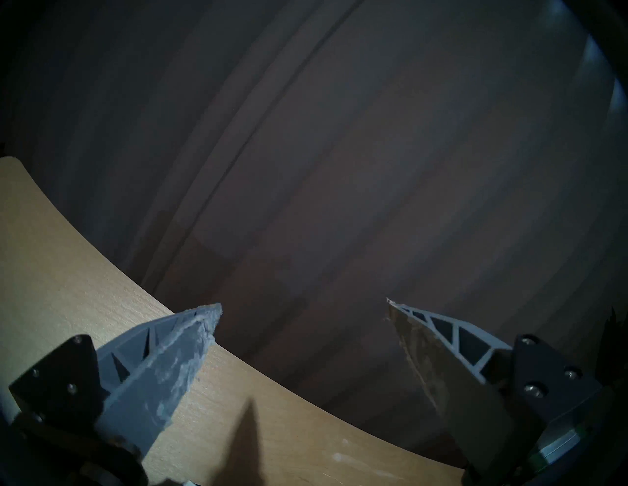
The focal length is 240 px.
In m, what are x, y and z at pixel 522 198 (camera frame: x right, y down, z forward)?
(0.637, -0.128, 0.619)

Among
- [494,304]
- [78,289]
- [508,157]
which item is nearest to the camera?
[78,289]

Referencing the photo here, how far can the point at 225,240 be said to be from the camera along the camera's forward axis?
76.9 cm

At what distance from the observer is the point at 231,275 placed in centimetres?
81.4

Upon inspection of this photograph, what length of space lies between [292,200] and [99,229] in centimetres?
73.8

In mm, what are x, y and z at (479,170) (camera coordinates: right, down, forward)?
(483, -202, 619)

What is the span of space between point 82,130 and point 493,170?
51.86 inches

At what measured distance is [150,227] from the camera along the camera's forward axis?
0.769 metres

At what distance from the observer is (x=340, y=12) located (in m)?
0.518

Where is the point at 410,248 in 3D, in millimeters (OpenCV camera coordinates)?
(311, 21, 718)

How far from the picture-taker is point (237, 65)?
582 mm

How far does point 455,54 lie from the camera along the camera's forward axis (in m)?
0.531

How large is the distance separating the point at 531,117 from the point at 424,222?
451 millimetres

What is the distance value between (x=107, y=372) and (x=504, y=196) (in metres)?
0.866

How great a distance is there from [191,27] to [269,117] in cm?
35.2

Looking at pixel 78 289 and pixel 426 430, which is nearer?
pixel 78 289

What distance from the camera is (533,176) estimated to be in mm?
594

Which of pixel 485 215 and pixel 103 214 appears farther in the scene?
pixel 103 214

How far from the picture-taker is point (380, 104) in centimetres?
59.9

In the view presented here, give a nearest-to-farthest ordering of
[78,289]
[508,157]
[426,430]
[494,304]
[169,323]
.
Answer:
[169,323], [78,289], [508,157], [494,304], [426,430]

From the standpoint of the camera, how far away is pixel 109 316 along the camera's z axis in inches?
6.76

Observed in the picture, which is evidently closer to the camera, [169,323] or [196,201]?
[169,323]

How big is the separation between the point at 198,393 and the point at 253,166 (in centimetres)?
61.0
